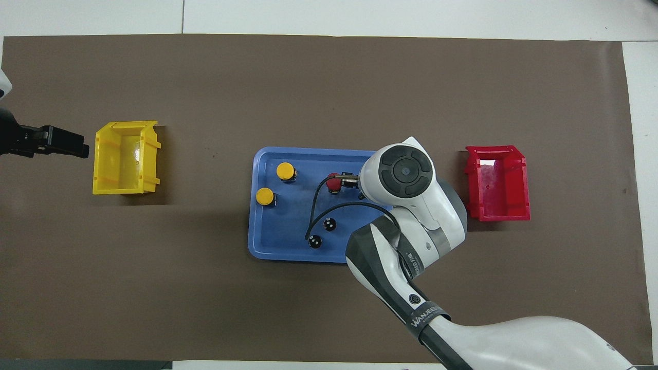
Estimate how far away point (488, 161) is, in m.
0.85
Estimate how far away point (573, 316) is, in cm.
81.8
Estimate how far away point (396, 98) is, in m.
0.88
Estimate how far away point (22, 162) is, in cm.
87.6
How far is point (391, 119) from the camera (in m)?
0.88
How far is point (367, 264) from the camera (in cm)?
46.6
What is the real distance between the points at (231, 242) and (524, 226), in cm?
70.2
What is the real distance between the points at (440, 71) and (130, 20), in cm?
80.9
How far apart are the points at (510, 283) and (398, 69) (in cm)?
58.8
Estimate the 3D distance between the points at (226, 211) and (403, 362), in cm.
54.4
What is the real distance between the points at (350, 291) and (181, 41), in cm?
75.1
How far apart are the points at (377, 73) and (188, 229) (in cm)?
60.3
